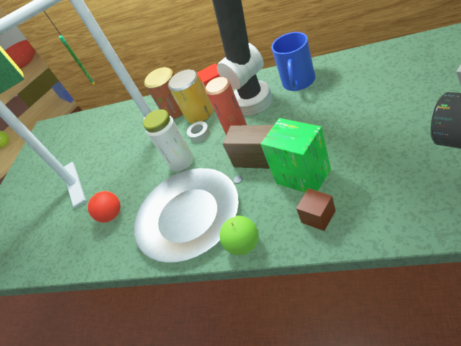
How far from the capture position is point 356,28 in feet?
3.77

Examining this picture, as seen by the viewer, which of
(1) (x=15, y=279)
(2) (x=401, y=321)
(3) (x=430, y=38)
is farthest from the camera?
(2) (x=401, y=321)

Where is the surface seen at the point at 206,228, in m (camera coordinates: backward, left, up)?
(-0.748, 0.045, -0.103)

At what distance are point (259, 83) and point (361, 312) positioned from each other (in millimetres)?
888

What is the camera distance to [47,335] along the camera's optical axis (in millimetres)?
1715

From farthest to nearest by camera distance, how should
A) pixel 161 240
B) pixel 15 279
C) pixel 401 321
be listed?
pixel 401 321 > pixel 15 279 > pixel 161 240

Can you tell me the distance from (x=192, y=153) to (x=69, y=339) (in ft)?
3.97

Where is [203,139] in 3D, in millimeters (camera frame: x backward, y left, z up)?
(-919, 62, 77)

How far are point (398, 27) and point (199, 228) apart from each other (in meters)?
0.84

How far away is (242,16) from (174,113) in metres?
0.32

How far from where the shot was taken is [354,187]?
2.312 ft

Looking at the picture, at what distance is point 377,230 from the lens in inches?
25.12

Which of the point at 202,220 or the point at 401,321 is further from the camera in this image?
the point at 401,321

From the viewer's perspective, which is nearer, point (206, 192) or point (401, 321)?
point (206, 192)

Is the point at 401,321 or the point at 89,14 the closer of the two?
the point at 89,14

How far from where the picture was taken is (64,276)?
0.79 meters

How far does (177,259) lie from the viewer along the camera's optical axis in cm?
71.0

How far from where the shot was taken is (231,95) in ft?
2.67

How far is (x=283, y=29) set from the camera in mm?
1170

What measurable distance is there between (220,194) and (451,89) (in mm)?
494

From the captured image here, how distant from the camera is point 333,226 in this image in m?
0.67

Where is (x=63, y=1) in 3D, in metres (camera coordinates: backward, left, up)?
(-1.160, 0.483, 0.497)

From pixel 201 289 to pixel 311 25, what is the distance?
1066mm
